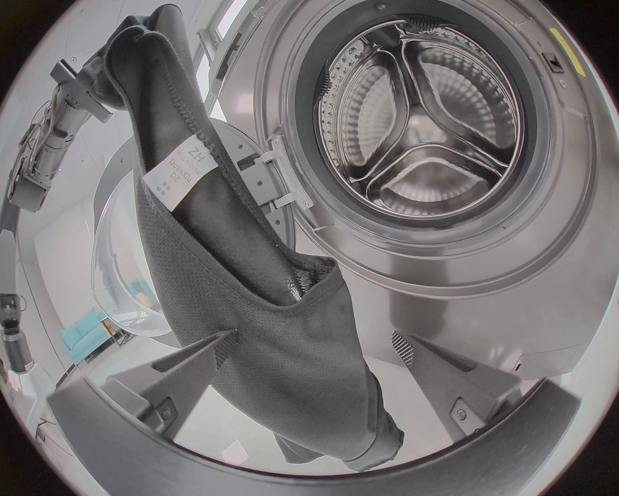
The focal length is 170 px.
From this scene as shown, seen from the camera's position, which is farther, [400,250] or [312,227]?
[312,227]

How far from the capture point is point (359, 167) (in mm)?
466

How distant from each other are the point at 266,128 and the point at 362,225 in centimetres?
23.5

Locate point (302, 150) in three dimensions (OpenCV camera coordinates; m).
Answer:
(-0.011, -0.144, 0.227)

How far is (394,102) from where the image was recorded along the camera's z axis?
1.001 ft

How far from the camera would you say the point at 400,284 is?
0.726 ft

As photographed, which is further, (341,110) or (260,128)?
(341,110)

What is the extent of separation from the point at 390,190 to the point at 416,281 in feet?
1.064

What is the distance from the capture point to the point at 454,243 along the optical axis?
149 millimetres

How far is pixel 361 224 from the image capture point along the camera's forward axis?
0.743ft

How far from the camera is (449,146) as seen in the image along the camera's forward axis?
27.7 cm

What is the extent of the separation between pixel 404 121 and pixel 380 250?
0.344 m

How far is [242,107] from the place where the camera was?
0.250m

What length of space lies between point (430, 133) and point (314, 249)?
1.251 ft

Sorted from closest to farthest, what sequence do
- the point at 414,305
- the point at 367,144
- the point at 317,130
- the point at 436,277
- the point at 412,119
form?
the point at 436,277 < the point at 414,305 < the point at 317,130 < the point at 412,119 < the point at 367,144

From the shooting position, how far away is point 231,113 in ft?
0.911

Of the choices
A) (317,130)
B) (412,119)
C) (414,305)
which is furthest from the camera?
(412,119)

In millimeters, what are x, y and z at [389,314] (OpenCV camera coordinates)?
(134, 112, 256)

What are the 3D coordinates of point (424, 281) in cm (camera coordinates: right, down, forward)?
(15.4, 4.5, 19.7)

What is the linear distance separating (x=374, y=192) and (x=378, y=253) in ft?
1.036

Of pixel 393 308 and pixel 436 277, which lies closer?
pixel 436 277

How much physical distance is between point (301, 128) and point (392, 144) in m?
0.275

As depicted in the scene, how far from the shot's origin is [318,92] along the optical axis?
20.6 centimetres
